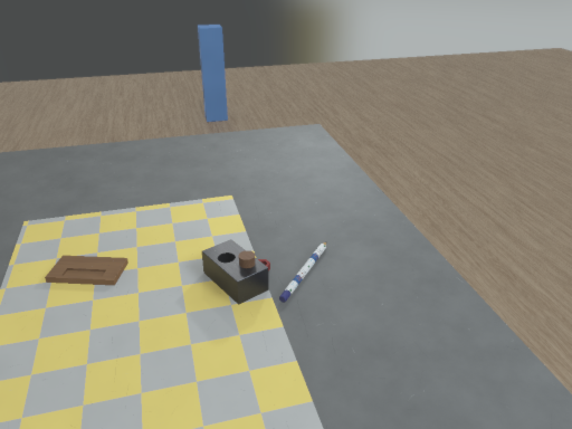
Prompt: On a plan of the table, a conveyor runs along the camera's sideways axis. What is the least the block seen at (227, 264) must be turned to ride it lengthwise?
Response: 52°.

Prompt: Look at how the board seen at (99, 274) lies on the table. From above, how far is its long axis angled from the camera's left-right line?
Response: 4°.

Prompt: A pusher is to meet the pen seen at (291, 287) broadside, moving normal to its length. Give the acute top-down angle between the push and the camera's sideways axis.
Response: 26°.

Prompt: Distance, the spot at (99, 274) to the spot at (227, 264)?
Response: 175 mm.

